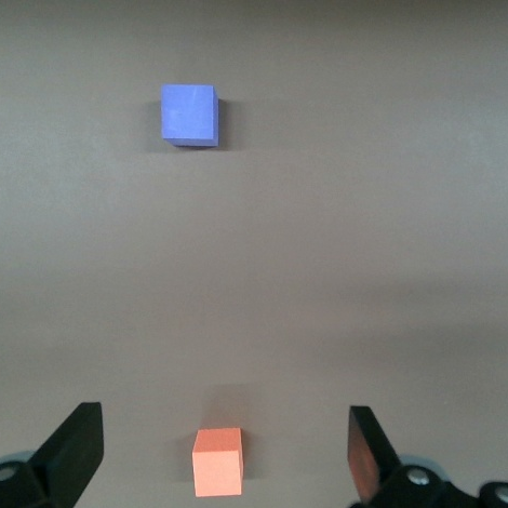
Q: Ignore everything else; how wide is the orange block seen at (216, 454)?
A: Roughly 6.5 cm.
Q: Compute the depth of the blue block seen at (187, 105) in camera coordinates.
A: Roughly 47.3 cm.
Q: depth of the orange block seen at (216, 454)
A: Roughly 54.0 cm.
